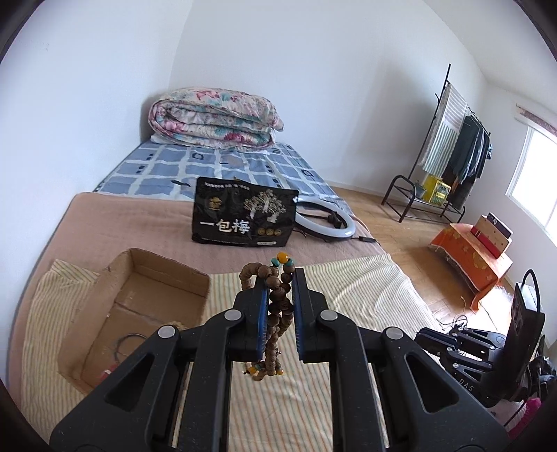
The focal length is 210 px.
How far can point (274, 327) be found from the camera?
0.109 m

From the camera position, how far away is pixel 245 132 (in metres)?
1.113

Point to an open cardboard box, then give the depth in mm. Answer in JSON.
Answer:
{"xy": [139, 305], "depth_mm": 280}

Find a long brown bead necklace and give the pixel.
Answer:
[277, 305]

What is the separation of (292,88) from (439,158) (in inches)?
61.77

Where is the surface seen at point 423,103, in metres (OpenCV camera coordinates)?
(1.554, -1.253, 1.680)

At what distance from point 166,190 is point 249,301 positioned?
0.648 metres

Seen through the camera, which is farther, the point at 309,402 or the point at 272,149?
the point at 272,149

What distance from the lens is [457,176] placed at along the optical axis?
1823 millimetres

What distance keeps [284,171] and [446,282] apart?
4.648 ft

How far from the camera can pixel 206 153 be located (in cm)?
100.7

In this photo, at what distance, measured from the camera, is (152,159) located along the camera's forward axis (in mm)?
807

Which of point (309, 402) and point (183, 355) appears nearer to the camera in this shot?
point (183, 355)

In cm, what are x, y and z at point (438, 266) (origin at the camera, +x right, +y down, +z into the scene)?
(126.8, 38.0, 134.1)

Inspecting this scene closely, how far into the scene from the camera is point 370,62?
1375 millimetres

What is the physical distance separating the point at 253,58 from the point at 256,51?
6.0cm

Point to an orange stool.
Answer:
(473,257)

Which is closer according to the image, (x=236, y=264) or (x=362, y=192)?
(x=236, y=264)

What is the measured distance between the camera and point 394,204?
2.116 metres

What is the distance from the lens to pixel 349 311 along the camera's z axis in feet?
1.339

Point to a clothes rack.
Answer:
[449, 167]
